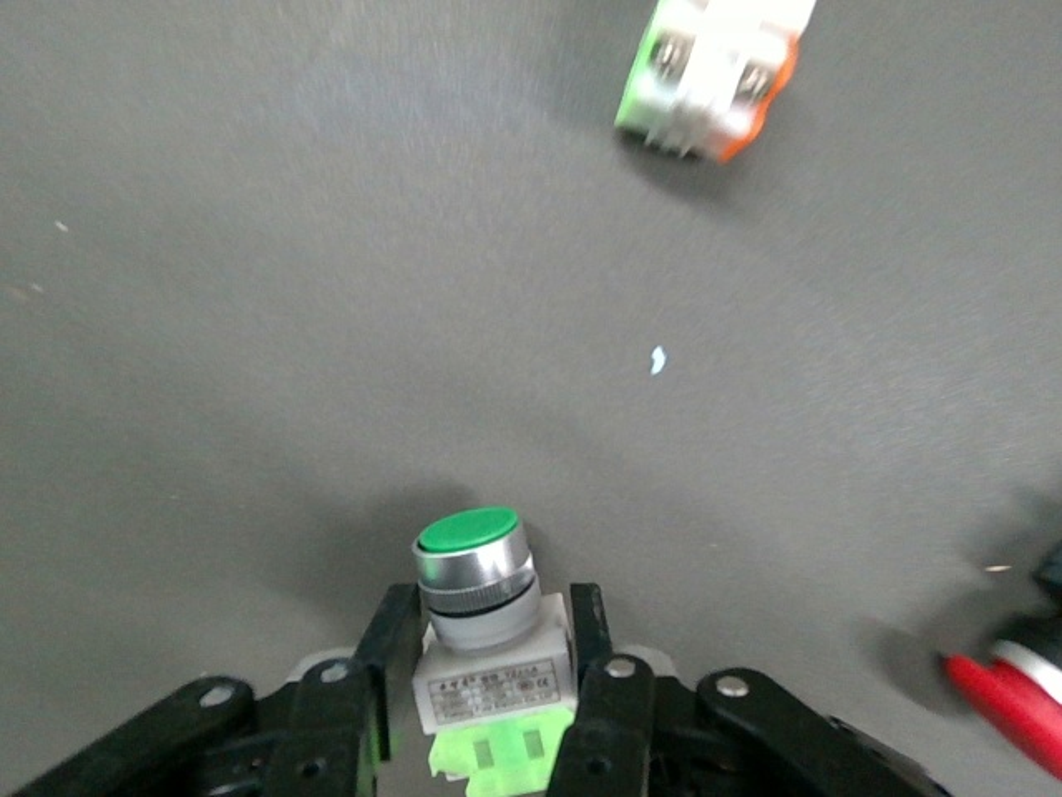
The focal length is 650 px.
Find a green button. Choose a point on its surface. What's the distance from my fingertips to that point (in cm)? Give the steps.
Where the fingertips would meet: at (495, 648), depth: about 16.4 cm
Green button: at (470, 530), depth: about 15.3 cm
Forward = object depth - fingertip depth = 15.3 - 16.4 = -1.1 cm
Right of the fingertips: about -0.5 cm
Down from the fingertips: about -3.2 cm
Straight-line distance = sqrt(forward^2 + right^2 + down^2) = sqrt((-1.1)^2 + (-0.5)^2 + (-3.2)^2) = 3.4 cm
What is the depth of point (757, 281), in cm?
17.1
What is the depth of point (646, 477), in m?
0.18
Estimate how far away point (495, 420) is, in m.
0.17
